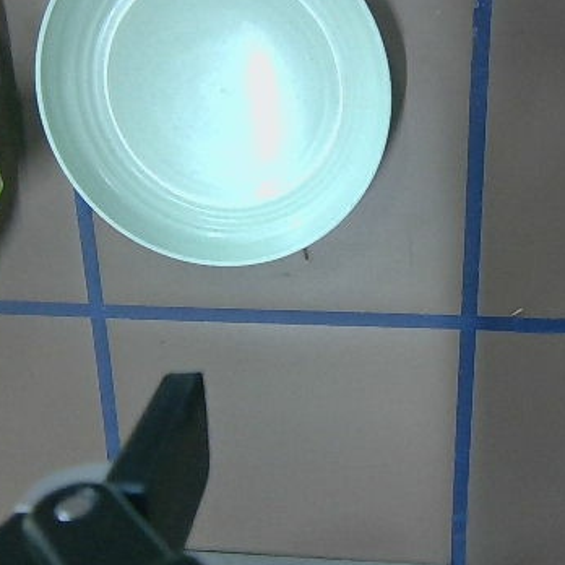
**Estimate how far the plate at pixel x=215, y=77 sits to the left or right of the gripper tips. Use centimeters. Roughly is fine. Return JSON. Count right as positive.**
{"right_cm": -11}

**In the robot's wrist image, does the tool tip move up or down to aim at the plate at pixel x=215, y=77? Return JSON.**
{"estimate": "up"}

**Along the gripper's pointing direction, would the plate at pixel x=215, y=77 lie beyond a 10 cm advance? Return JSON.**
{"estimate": true}

